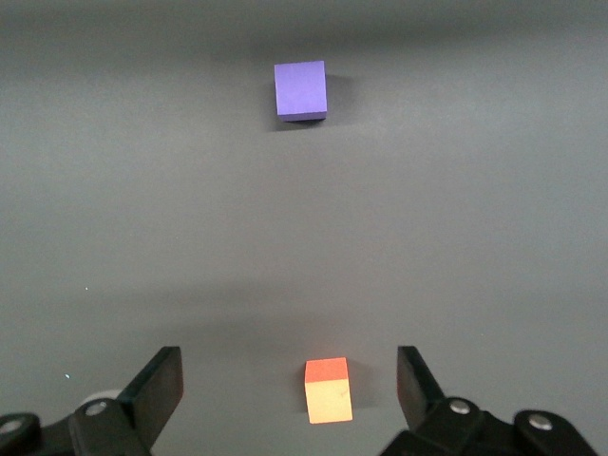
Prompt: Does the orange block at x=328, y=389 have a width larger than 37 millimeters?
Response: yes

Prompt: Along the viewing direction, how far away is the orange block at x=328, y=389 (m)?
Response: 0.504 meters

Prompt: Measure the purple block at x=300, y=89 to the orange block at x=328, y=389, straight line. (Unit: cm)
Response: 39.6 centimeters

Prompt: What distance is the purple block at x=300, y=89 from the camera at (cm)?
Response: 44.3 centimeters

